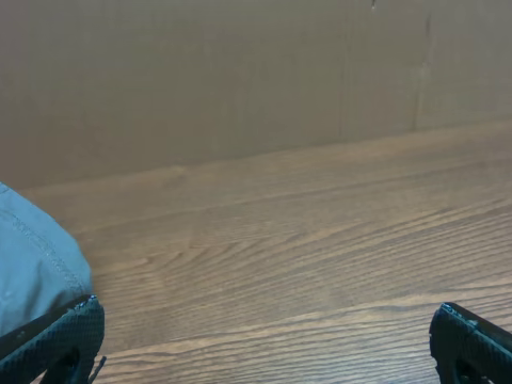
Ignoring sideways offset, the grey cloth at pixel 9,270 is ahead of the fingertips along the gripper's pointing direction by 0.154m.
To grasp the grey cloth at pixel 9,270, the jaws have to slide left.
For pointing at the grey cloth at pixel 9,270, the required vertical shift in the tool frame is down.
